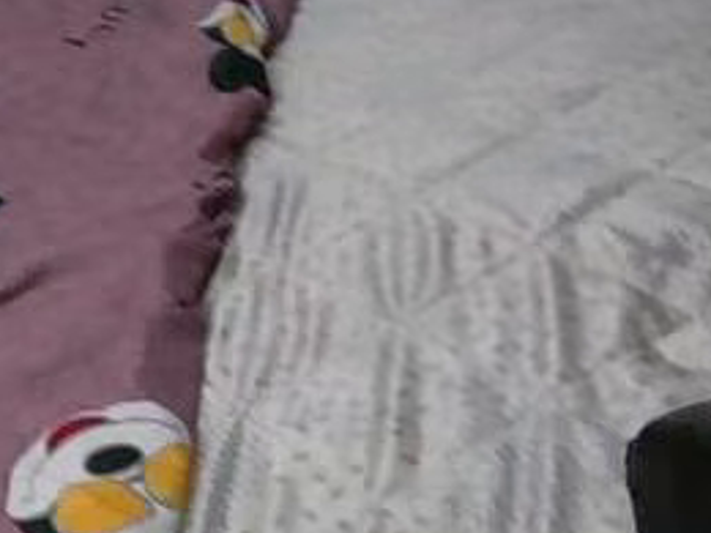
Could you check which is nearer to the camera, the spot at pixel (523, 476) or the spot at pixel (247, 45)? The spot at pixel (523, 476)
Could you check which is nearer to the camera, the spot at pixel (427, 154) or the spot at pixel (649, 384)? The spot at pixel (649, 384)
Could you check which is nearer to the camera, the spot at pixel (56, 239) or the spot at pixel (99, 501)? The spot at pixel (99, 501)
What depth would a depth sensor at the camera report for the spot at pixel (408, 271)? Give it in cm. 61.6 cm
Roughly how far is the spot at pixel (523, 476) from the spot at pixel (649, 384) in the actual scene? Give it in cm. 8.0 cm
